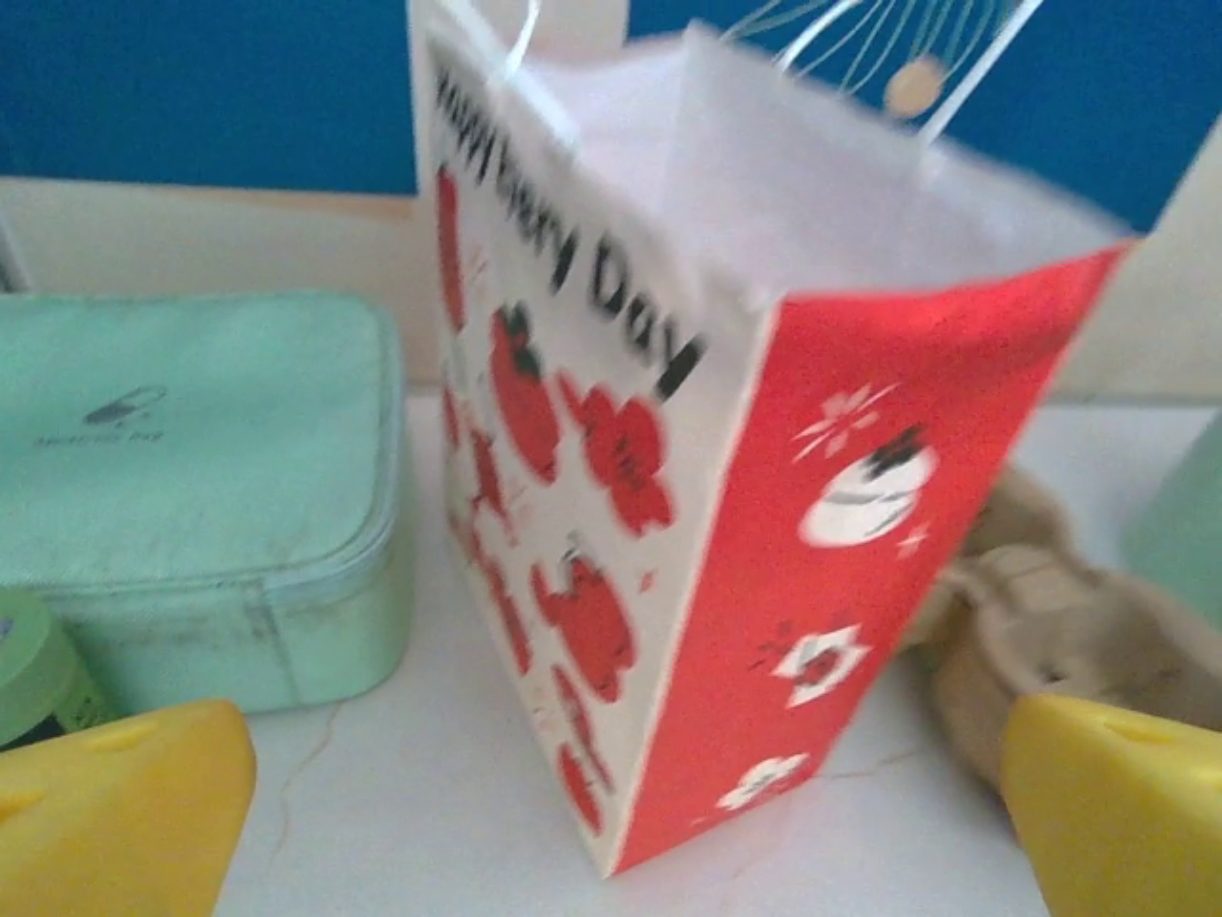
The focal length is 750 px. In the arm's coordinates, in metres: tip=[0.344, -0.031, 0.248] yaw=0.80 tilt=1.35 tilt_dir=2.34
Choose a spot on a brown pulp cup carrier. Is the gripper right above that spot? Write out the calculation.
Brown pulp cup carrier: at (1041, 612)
Where the gripper would land: below the picture
Error right in the picture ≈ 0.200 m
Error up in the picture ≈ 0.159 m
Picture right, in the arm's axes = (cos(yaw), sin(yaw)) = (cos(0.80), sin(0.80)) = (0.697, 0.717)
Picture up, in the arm's axes = (-sin(yaw), cos(yaw)) = (-0.717, 0.697)
Move = error right * picture right + error up * picture up = 0.200 * (0.697, 0.717) + 0.159 * (-0.717, 0.697) = (0.025, 0.254) m
Goal = tip + move = (0.344, -0.031) + (0.025, 0.254) = (0.369, 0.223) m
Distance to move = sqrt(0.025^2 + 0.254^2) = 0.255 m
Lined up (within 0.02 m)? 0.255 >= 0.02, so no
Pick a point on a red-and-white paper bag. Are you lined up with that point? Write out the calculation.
Red-and-white paper bag: at (764, 478)
Where the gripper would land: below the picture
Error right in the picture ≈ 0.034 m
Error up in the picture ≈ 0.074 m
Picture right, in the arm's axes = (cos(yaw), sin(yaw)) = (cos(0.80), sin(0.80)) = (0.697, 0.717)
Picture up, in the arm's axes = (-sin(yaw), cos(yaw)) = (-0.717, 0.697)
Move = error right * picture right + error up * picture up = 0.034 * (0.697, 0.717) + 0.074 * (-0.717, 0.697) = (-0.029, 0.076) m
Goal = tip + move = (0.344, -0.031) + (-0.029, 0.076) = (0.315, 0.045) m
Distance to move = sqrt((-0.029)^2 + 0.076^2) = 0.081 m
Lined up (within 0.02 m)? 0.081 >= 0.02, so no
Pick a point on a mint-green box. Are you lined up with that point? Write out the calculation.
Mint-green box: at (191, 478)
Where the gripper would land: below the picture
Error right in the picture ≈ -0.168 m
Error up in the picture ≈ 0.193 m
Picture right, in the arm's axes = (cos(yaw), sin(yaw)) = (cos(0.80), sin(0.80)) = (0.697, 0.717)
Picture up, in the arm's axes = (-sin(yaw), cos(yaw)) = (-0.717, 0.697)
Move = error right * picture right + error up * picture up = -0.168 * (0.697, 0.717) + 0.193 * (-0.717, 0.697) = (-0.255, 0.014) m
Goal = tip + move = (0.344, -0.031) + (-0.255, 0.014) = (0.089, -0.017) m
Distance to move = sqrt((-0.255)^2 + 0.014^2) = 0.255 m
Lined up (within 0.02 m)? 0.255 >= 0.02, so no
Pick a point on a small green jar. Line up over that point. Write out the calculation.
Small green jar: at (29, 669)
Where the gripper would land: below the picture
Error right in the picture ≈ -0.175 m
Error up in the picture ≈ 0.093 m
Picture right, in the arm's axes = (cos(yaw), sin(yaw)) = (cos(0.80), sin(0.80)) = (0.697, 0.717)
Picture up, in the arm's axes = (-sin(yaw), cos(yaw)) = (-0.717, 0.697)
Move = error right * picture right + error up * picture up = -0.175 * (0.697, 0.717) + 0.093 * (-0.717, 0.697) = (-0.189, -0.061) m
Goal = tip + move = (0.344, -0.031) + (-0.189, -0.061) = (0.155, -0.092) m
Distance to move = sqrt((-0.189)^2 + (-0.061)^2) = 0.199 m
Lined up before the move (within 0.02 m)? 0.199 >= 0.02, so no
